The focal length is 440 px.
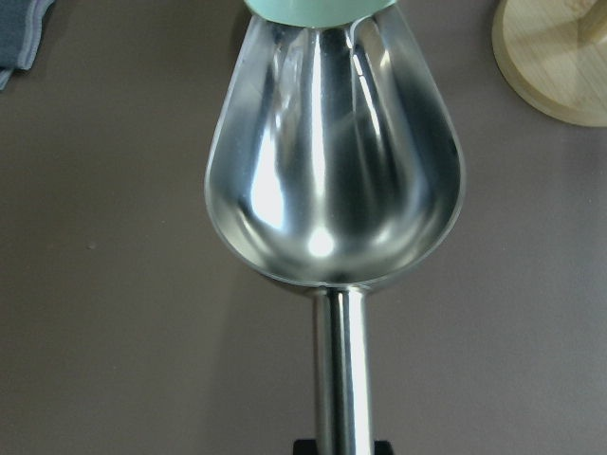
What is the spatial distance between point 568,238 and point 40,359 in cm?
41.0

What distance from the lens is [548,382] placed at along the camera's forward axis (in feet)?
1.007

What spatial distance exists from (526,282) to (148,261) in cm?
28.8

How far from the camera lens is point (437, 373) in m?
0.313

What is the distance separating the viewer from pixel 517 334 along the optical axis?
316mm

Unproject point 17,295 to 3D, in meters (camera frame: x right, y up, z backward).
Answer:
(-0.227, -0.055, -0.346)

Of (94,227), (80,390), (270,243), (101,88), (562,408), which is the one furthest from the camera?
(101,88)

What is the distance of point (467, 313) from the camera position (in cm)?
32.1

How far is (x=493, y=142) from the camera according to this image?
34.9cm

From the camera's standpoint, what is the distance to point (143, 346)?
0.331 metres

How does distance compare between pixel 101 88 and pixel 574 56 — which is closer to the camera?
pixel 574 56

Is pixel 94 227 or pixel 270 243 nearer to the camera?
pixel 270 243

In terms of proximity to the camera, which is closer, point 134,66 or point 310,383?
point 310,383

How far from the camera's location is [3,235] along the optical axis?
1.174 feet

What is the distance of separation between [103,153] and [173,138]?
0.196 feet

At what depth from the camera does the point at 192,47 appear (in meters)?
0.386

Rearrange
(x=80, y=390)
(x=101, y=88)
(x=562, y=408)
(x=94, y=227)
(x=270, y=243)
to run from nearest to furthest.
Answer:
(x=270, y=243) → (x=562, y=408) → (x=80, y=390) → (x=94, y=227) → (x=101, y=88)

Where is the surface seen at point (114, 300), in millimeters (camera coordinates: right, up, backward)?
(-148, -57, -340)

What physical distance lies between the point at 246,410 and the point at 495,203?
243mm

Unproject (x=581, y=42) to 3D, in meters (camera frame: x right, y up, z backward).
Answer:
(0.220, 0.146, -0.347)

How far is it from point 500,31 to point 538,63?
0.041m

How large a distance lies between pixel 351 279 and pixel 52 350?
278mm

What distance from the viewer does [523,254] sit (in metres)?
0.328
